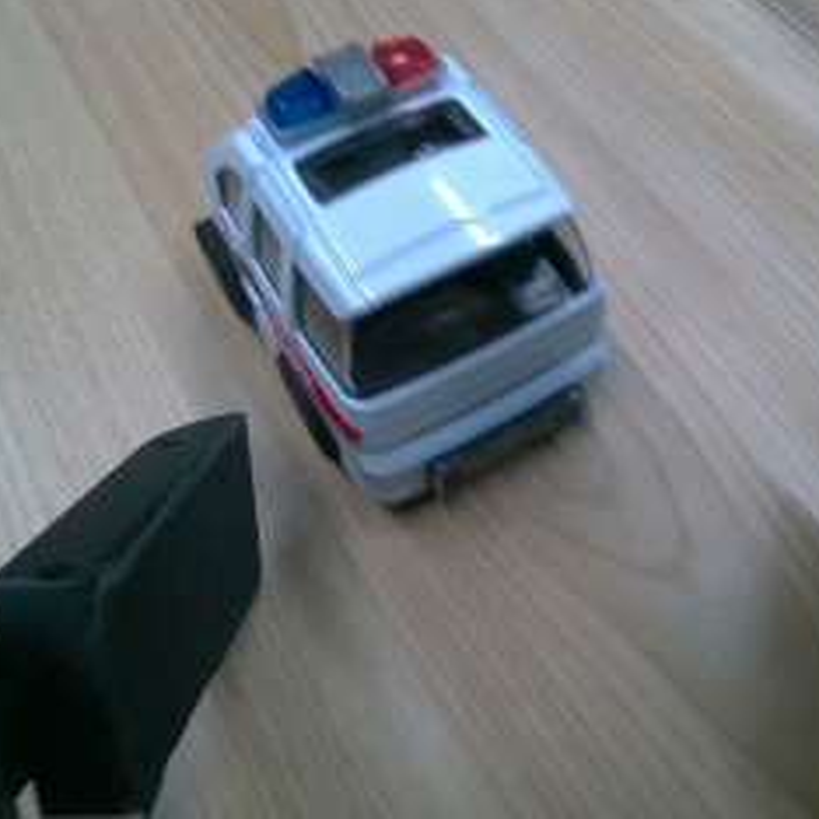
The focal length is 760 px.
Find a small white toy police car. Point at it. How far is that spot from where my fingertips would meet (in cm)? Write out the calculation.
Where the fingertips would meet: pixel (548, 443), depth ≈ 11.2 cm
Small white toy police car: pixel (404, 267), depth ≈ 7.9 cm
Forward = object depth − fingertip depth = 7.9 − 11.2 = -3.3 cm
Right of the fingertips ≈ -1.8 cm
Down from the fingertips ≈ -2.0 cm
Distance = √(forward² + right² + down²) = √((-3.3)² + (-1.8)² + (-2.0)²) = 4.3 cm
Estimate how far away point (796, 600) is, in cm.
10.1
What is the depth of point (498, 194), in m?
0.083
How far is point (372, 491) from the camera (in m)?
0.099
